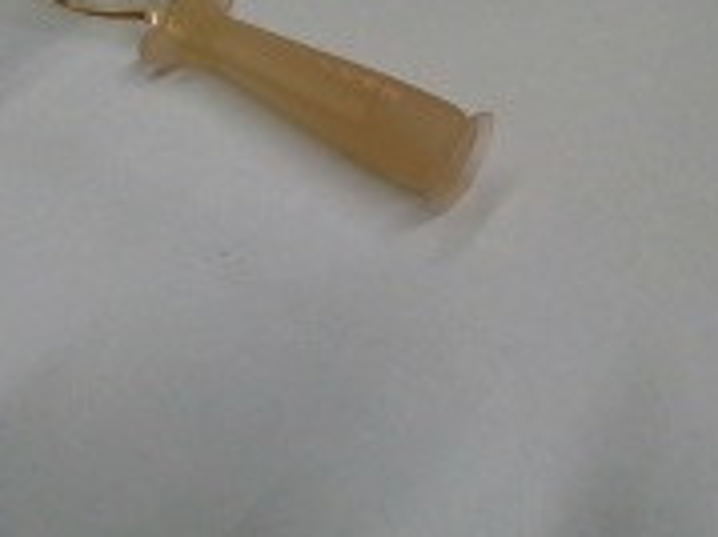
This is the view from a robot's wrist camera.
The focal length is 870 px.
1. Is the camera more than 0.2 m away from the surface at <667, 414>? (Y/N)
N
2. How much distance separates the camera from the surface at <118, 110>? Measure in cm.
18.8 cm from the camera.
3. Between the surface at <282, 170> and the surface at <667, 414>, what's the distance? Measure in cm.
I'd say 8.8 cm.
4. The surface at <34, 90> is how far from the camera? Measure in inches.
Close to 7.5 in.
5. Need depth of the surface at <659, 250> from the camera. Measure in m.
The depth is 0.175 m.
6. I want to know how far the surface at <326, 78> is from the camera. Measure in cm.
Roughly 18.0 cm.
